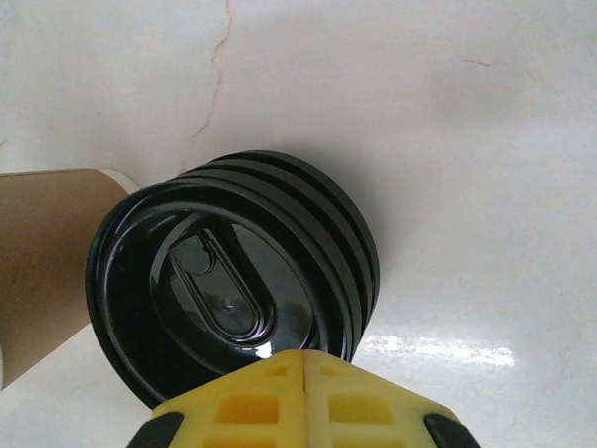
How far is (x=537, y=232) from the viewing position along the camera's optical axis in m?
0.13

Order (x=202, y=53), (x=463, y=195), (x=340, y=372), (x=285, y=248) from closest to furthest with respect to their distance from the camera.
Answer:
(x=340, y=372) → (x=285, y=248) → (x=463, y=195) → (x=202, y=53)

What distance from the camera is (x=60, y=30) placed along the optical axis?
185mm

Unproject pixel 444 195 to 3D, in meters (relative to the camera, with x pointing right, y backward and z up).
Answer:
(0.053, -0.142, 0.010)

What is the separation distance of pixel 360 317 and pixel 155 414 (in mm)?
74

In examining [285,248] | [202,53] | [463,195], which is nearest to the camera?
[285,248]

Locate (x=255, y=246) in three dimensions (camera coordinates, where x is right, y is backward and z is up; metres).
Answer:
(-0.014, -0.129, -0.007)

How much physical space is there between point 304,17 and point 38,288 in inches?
5.27

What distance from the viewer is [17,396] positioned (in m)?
0.31

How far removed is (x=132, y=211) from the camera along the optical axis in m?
0.12

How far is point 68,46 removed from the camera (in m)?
0.19

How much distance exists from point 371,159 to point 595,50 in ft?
0.24

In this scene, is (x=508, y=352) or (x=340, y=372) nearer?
(x=340, y=372)

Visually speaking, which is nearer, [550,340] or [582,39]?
[582,39]

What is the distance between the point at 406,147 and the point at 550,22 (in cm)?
5.5

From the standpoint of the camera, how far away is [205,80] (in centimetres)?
16.5

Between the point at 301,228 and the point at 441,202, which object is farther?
the point at 441,202

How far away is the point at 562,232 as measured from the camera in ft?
0.43

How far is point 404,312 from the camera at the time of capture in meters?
0.16

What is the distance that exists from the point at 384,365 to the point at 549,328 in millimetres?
67

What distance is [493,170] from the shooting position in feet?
0.44

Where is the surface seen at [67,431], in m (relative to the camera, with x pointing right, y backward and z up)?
(-0.179, -0.297, -0.161)

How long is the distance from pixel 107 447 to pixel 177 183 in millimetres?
266
